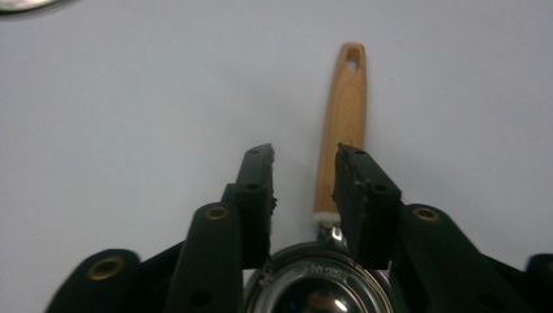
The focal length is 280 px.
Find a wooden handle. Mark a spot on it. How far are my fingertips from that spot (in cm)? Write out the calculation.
Where the fingertips would meet: pixel (298, 172), depth ≈ 11.2 cm
Wooden handle: pixel (346, 107), depth ≈ 16.1 cm
Forward = object depth − fingertip depth = 16.1 − 11.2 = 4.9 cm
Right of the fingertips ≈ 3.1 cm
Down from the fingertips ≈ -3.4 cm
Distance = √(forward² + right² + down²) = √(4.9² + 3.1² + (-3.4)²) = 6.7 cm
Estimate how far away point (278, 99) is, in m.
0.19
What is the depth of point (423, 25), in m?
0.21
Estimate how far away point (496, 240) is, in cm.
14.7
